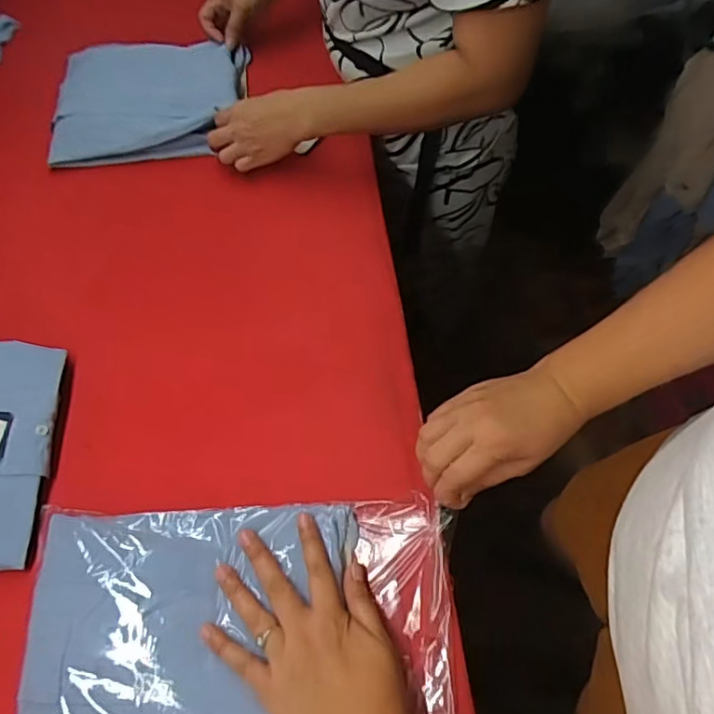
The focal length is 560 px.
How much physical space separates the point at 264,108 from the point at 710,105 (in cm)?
91.4

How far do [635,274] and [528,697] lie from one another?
0.961m

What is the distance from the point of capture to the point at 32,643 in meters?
0.432

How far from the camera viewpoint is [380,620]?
44.4cm

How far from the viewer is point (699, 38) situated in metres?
1.125

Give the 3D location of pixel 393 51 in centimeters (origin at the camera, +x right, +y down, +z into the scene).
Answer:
(4.4, -36.8, 67.6)

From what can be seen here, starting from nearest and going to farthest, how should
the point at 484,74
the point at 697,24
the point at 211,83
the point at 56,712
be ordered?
the point at 56,712 < the point at 484,74 < the point at 211,83 < the point at 697,24

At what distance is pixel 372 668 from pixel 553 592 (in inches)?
39.38

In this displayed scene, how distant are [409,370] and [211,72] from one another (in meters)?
0.512

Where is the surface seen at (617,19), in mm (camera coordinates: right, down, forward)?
(498, -646, 1074)

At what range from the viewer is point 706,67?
1049mm

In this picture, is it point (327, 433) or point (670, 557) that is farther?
point (327, 433)

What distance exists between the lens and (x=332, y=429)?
0.628m

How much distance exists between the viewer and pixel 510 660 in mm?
1214

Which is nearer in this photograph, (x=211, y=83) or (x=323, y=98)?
(x=323, y=98)

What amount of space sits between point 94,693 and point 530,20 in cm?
68.4

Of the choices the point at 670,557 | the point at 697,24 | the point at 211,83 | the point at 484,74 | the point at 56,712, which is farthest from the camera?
the point at 697,24

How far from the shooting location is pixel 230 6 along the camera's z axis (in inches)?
30.72

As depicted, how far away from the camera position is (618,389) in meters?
0.437

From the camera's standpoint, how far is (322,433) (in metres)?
0.630

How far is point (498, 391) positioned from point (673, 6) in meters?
1.030

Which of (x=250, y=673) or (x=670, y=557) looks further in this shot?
(x=250, y=673)

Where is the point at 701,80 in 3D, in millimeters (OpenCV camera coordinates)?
(651, -523, 1062)
